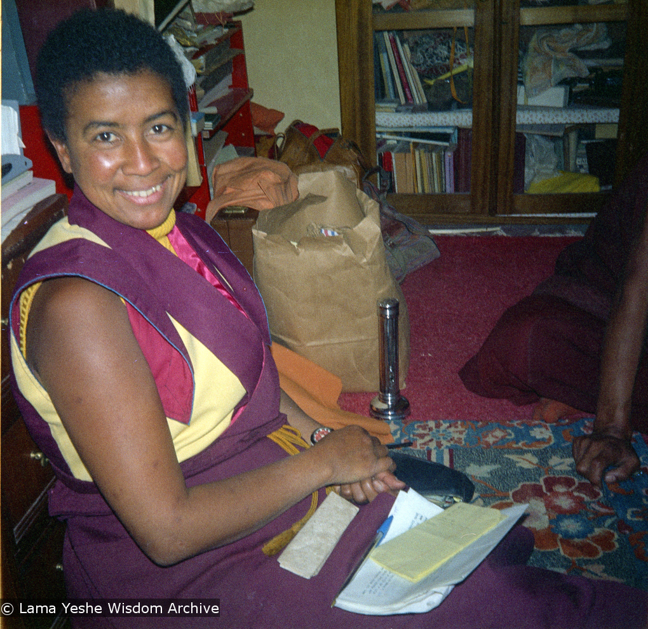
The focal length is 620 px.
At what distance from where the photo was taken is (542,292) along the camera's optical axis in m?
1.94

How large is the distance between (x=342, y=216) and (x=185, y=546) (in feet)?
4.62

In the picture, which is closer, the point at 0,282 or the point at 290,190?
the point at 0,282

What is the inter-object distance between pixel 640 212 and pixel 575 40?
182 centimetres

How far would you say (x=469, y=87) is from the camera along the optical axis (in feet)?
10.3

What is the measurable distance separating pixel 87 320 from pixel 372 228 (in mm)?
1146

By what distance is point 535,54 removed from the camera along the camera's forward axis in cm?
307

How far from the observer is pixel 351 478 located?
1.01m

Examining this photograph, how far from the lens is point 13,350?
2.73 feet

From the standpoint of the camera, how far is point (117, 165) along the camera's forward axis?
0.89 metres

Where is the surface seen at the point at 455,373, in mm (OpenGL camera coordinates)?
(457, -206, -2164)

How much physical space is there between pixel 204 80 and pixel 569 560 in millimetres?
2255

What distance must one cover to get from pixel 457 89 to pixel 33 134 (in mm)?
2406

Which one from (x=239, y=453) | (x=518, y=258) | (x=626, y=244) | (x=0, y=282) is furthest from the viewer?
(x=518, y=258)

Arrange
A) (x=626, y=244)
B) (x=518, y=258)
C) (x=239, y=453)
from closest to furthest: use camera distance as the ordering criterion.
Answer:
(x=239, y=453) → (x=626, y=244) → (x=518, y=258)

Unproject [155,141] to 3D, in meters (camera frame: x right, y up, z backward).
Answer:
(-0.25, 0.26, -0.92)

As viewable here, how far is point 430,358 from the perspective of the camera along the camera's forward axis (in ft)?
7.41

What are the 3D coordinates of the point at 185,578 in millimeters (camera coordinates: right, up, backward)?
(-196, -373, -877)

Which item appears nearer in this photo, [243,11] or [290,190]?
[290,190]

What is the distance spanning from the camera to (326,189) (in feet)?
6.72

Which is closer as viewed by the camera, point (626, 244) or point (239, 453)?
point (239, 453)

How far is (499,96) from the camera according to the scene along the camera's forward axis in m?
3.06

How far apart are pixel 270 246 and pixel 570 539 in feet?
3.54
